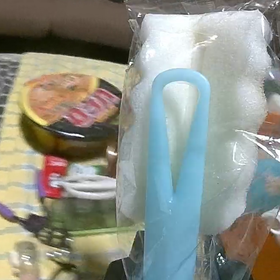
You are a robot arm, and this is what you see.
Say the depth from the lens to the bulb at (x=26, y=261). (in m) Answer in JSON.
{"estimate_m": 0.219}
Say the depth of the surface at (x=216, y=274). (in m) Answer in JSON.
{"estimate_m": 0.072}
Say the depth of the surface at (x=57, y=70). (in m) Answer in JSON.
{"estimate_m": 0.506}
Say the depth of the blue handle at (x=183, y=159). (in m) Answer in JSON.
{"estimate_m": 0.071}
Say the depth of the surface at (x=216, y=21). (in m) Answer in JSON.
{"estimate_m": 0.075}
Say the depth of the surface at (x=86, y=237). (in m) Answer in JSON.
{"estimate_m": 0.261}
